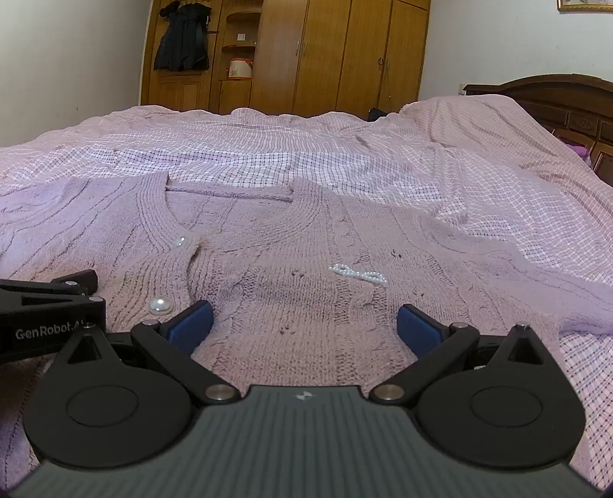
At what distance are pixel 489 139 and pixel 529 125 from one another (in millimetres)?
251

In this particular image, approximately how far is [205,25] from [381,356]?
4091 mm

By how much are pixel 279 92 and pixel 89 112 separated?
2.09 m

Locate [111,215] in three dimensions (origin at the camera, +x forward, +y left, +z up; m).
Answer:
(0.229, 0.189, 0.032)

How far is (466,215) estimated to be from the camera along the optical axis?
0.38 meters

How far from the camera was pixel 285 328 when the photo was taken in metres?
0.14

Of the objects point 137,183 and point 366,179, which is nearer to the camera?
point 137,183

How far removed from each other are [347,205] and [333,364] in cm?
20.9

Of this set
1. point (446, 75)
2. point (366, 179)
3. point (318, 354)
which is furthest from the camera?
point (446, 75)

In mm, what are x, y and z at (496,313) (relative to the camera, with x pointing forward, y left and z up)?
(170, -136, -47)

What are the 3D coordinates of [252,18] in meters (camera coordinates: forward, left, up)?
(2.623, 0.667, 2.804)

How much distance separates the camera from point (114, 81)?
2.33 metres

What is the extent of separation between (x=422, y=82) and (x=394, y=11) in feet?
3.20

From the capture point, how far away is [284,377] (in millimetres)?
116

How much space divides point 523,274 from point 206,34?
13.209 ft

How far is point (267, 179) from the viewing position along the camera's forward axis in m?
0.37

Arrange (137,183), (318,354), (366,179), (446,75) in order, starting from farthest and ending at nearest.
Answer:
1. (446,75)
2. (366,179)
3. (137,183)
4. (318,354)

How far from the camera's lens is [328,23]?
2430mm

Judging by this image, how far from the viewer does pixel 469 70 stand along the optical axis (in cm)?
198.6

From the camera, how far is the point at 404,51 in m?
2.64

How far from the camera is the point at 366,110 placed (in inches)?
115.79

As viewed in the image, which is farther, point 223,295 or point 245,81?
point 245,81

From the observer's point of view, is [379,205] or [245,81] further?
[245,81]
